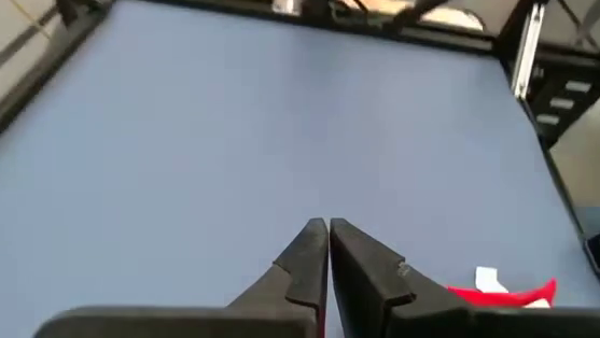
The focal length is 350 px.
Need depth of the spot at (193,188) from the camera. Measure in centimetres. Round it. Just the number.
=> 41
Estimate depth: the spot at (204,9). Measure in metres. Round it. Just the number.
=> 0.67
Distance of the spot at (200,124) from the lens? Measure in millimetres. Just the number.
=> 481
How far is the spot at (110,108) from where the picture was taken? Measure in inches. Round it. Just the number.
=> 19
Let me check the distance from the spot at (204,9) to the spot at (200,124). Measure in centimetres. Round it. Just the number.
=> 31
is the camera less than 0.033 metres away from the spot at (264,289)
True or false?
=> False.
